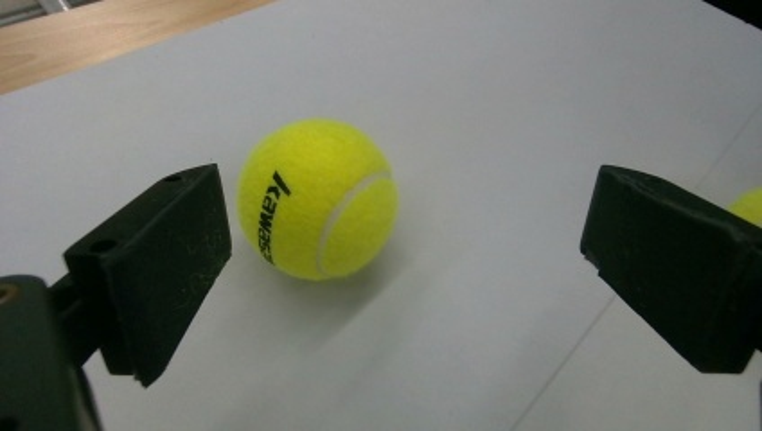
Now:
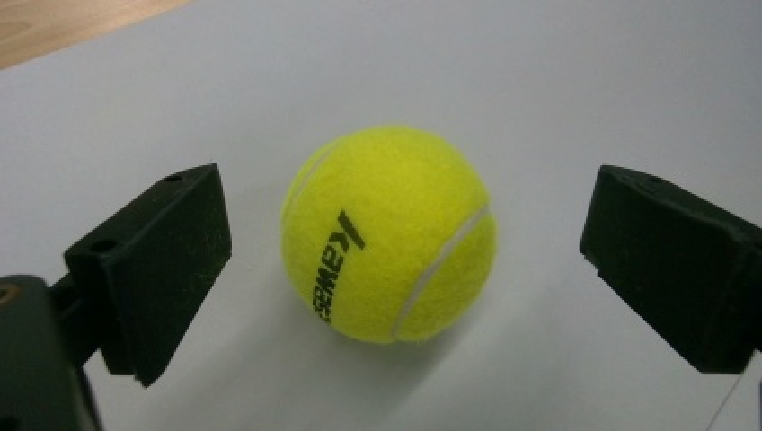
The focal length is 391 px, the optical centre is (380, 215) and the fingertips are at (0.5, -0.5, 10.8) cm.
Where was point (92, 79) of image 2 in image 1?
[89, 98]
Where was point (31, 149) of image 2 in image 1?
[37, 154]
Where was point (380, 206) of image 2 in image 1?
[301, 166]
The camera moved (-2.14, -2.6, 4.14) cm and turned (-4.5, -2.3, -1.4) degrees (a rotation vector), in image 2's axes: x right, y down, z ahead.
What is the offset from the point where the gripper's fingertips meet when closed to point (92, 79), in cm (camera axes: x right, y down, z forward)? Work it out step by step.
Match in image 1: (89, 98)
Lens distortion: small, but the shift is too small to rely on once the turn is undone
Estimated depth ≈ 18.4 cm
Right of the camera ≈ -13.7 cm
Down from the camera ≈ -6.5 cm
From the fingertips = (right, down, depth) − fingertips = (-13.7, -6.5, 18.4) − (0.5, -0.5, 10.8) = (-14.2, -6.0, 7.6) cm
If I closed now, would that point be between the fingertips? no
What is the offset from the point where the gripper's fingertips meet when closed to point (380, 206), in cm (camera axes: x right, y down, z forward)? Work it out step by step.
Match in image 1: (301, 166)
Lens distortion: small
With the camera's turn undone = (301, 166) rotated by (4.5, 2.3, 1.4) degrees = (318, 133)
Disparity in y = 133 − 206 = -73 px
Pixels from centre = 133 − 215 = -82 px
Depth = (focal length × move down − pixels from centre × move ahead) ÷ disparity = (391 × (-2.6) − (-82) × 4.14) ÷ (-73) = (-1016.6 − (-339.48)) ÷ (-73) = -677.12 ÷ (-73) = 9.3 cm
Right of the camera = (x − centre x) × depth ÷ focal length = (380 − 380) × 9.3 ÷ 391 = 0.0 cm
Down from the camera = (y − centre y) × depth ÷ focal length = (206 − 215) × 9.3 ÷ 391 = -0.2 cm
From the fingertips = (right, down, depth) − fingertips = (0.0, -0.2, 9.3) − (0.5, -0.5, 10.8) = (-0.5, 0.3, -1.5) cm
If I closed now, would that point be between the fingertips? yes
